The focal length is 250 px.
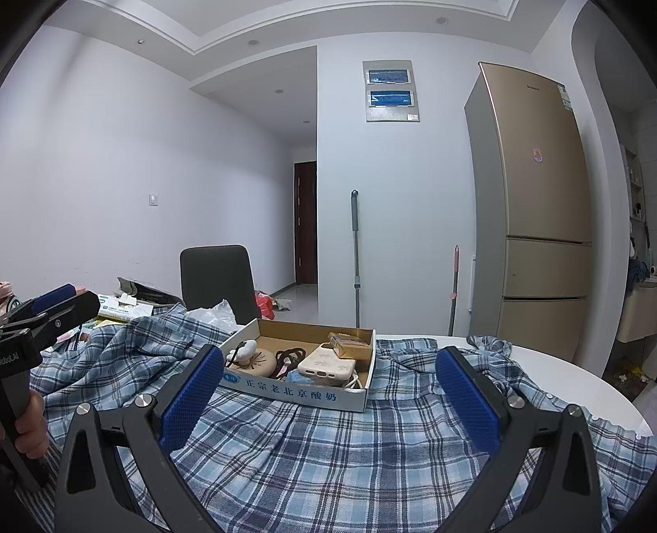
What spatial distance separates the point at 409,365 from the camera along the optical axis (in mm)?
387

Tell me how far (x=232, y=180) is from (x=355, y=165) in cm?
174.9

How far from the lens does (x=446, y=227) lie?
1305 millimetres

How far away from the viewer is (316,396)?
0.957ft

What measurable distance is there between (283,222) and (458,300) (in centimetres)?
314.9

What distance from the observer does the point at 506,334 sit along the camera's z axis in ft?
2.810

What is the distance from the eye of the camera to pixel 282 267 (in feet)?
12.990

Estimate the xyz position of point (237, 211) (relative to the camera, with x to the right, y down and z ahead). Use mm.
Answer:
(-1040, -717, 2723)

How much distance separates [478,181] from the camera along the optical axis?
1125 millimetres

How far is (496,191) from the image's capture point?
88.2 centimetres

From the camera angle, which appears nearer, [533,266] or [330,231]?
[533,266]

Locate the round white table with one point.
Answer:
(575,377)

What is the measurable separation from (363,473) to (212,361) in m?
0.197

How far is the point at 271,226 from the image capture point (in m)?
3.561

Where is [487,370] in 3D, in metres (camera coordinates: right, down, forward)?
(0.216, 0.130, 0.273)

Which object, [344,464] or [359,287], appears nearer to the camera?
[344,464]

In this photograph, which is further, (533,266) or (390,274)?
(390,274)

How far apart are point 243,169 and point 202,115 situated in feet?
3.053
